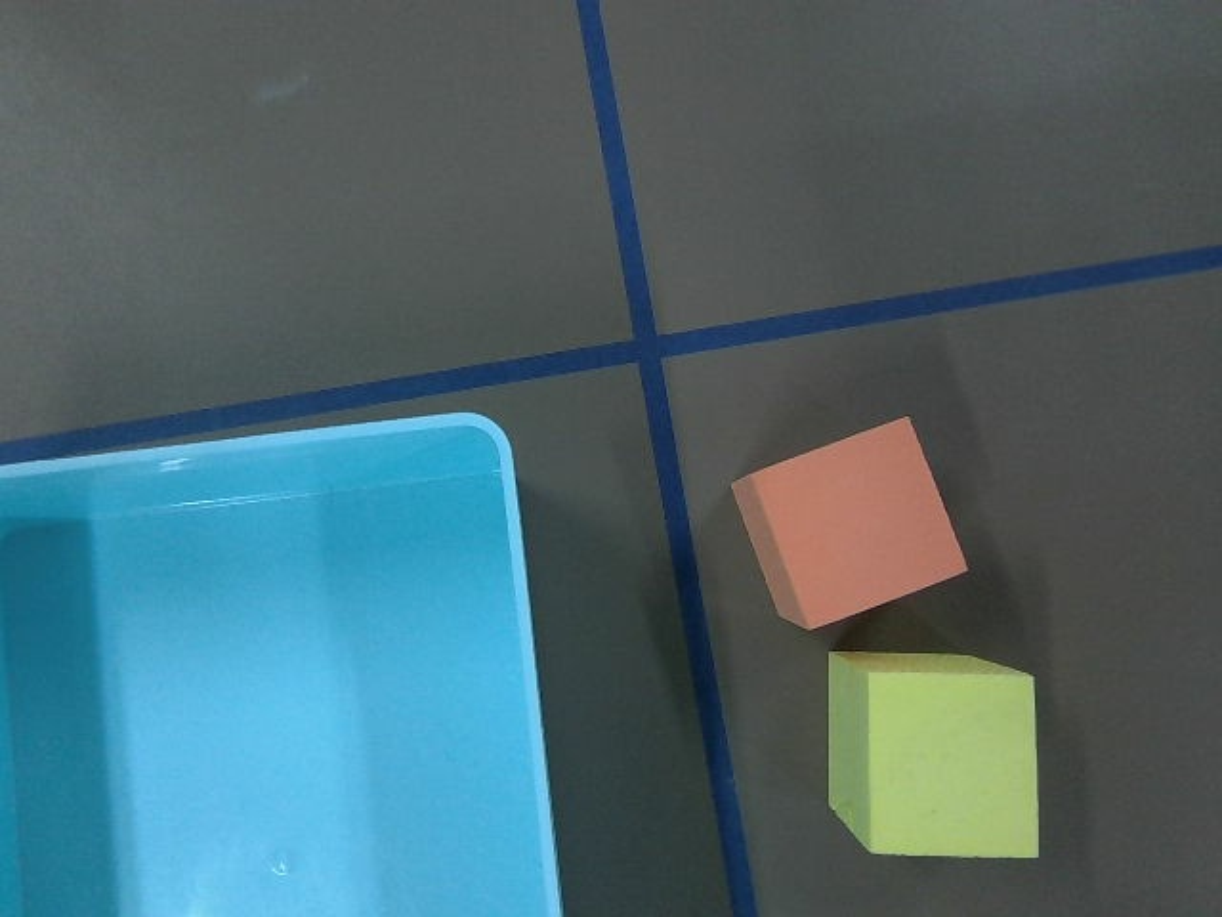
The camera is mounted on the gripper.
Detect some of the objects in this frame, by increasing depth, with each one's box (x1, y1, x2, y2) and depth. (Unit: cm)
- yellow-green cube: [829, 651, 1039, 858], 31.6 cm
- orange cube: [733, 416, 966, 629], 32.3 cm
- light blue plastic bin: [0, 415, 559, 917], 37.2 cm

